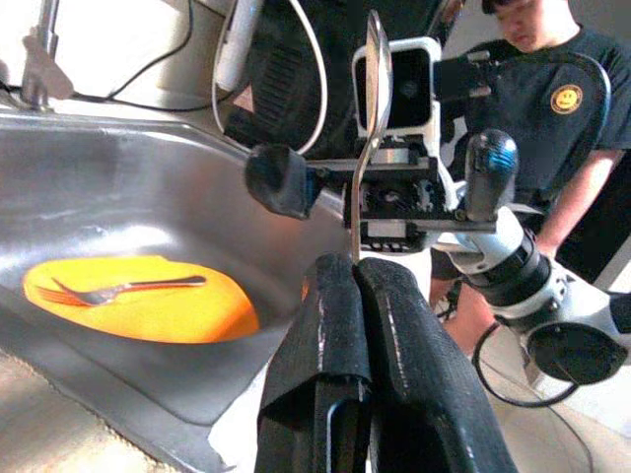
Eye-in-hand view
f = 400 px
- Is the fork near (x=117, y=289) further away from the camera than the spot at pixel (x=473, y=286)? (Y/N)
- Y
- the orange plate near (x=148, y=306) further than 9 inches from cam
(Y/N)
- Y
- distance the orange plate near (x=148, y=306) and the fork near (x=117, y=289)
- Best guess: 1.5 inches.
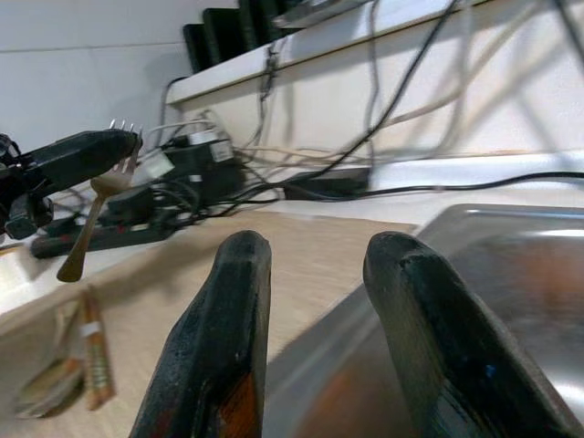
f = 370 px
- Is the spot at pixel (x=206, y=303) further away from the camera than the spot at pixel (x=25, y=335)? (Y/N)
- N
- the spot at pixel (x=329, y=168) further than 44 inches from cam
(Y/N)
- N
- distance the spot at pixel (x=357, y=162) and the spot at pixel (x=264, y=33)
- Best guess: 10.8 inches.
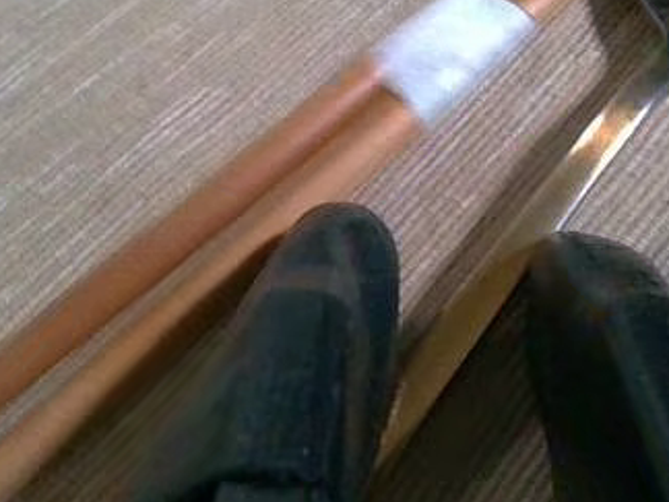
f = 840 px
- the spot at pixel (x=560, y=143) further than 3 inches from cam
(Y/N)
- Y
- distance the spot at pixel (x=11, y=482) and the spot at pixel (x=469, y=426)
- Best guess: 2.1 inches.
